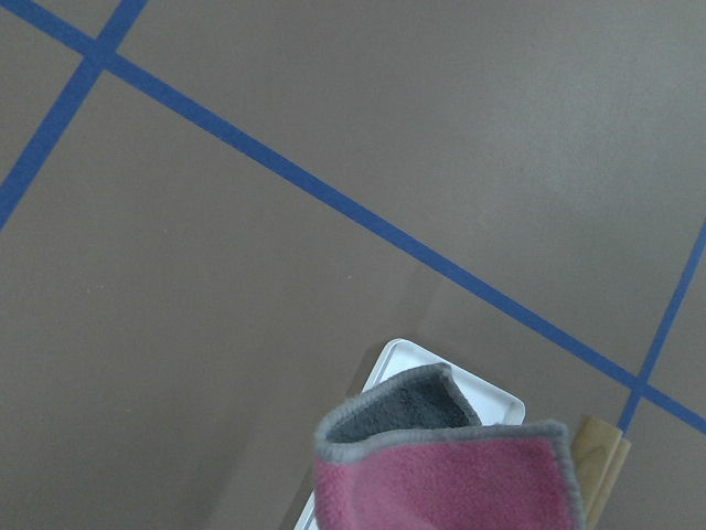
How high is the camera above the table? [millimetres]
281 millimetres
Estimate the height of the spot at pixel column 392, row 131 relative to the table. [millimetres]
0 millimetres
